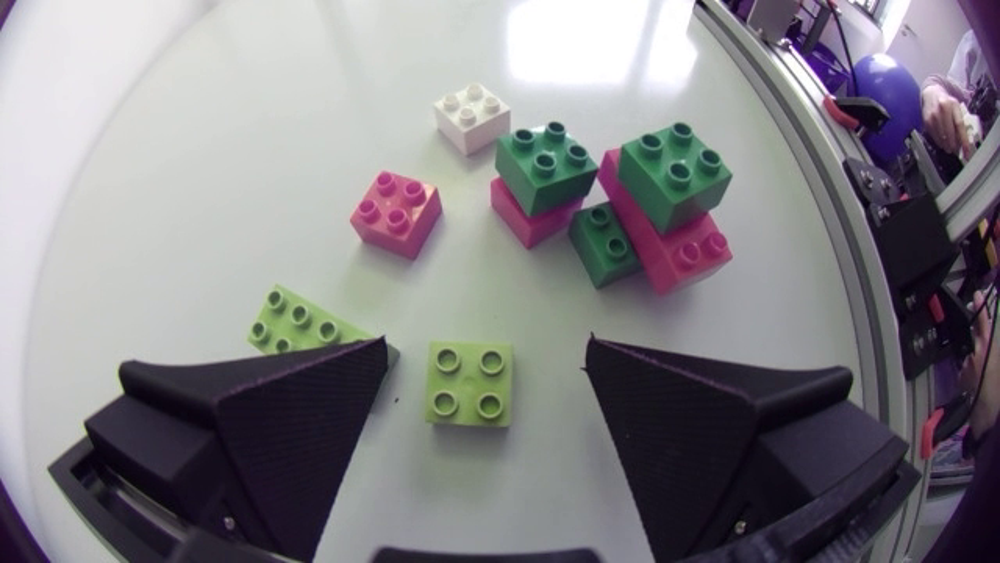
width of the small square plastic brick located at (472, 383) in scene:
3.0 cm.
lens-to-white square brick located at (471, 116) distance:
17.5 cm.
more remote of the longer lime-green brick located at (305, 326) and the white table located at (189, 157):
The white table.
